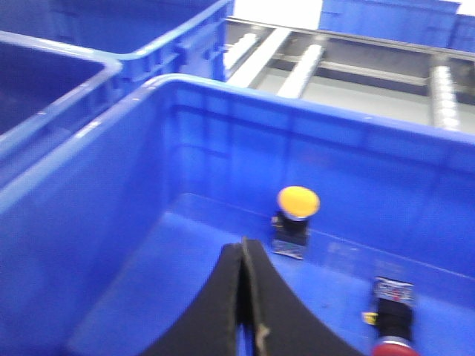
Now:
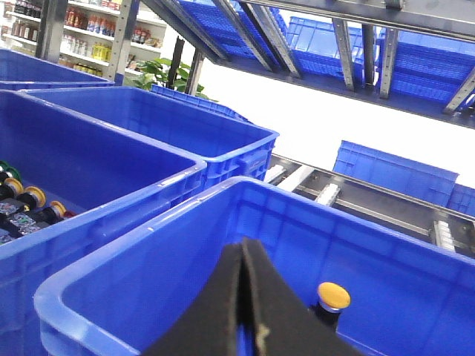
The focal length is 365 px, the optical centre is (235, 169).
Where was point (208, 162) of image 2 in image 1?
[125, 61]
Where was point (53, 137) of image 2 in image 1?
out of view
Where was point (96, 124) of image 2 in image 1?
out of view
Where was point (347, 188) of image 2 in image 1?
[332, 47]
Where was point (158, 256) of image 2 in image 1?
[49, 216]
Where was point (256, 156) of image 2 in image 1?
[199, 35]
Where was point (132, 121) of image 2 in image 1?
[57, 13]
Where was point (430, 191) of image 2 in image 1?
[429, 30]
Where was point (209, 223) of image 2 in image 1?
[130, 148]
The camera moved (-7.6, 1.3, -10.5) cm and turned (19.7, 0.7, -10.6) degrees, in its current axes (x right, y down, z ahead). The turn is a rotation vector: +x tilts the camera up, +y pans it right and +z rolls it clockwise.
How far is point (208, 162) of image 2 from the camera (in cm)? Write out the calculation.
In image 1: (125, 61)
Lens distortion: small
With the camera's turn undone = (125, 61) rotated by (-19.7, -0.7, 10.6) degrees = (135, 171)
Shift in x = 135 - 208 = -73 px
Pixels from centre = 135 - 235 = -100 px
Depth = (focal length · move right - pixels from centre · move ahead) / shift = (365 · (-7.6) - (-100) · (-10.5)) / (-73) = (-2774 - 1050) / (-73) = -3824 / (-73) = 52.4 cm
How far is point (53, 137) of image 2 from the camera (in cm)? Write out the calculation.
In image 1: out of view, so can't triangulate
Depth ≈ 60.2 cm
